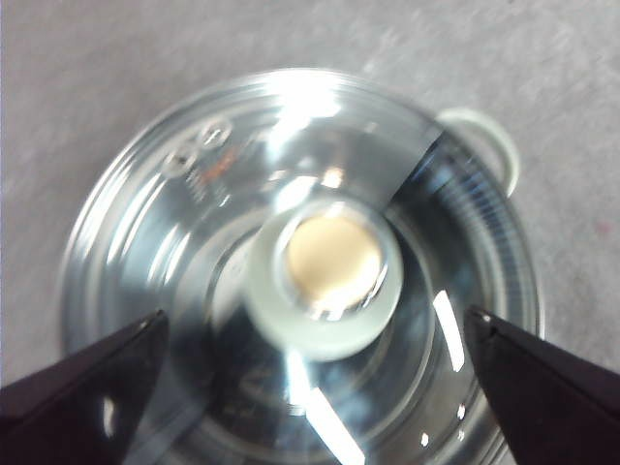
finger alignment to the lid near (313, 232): 0.2 cm left, 0.9 cm up.
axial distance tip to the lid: 5.3 cm.
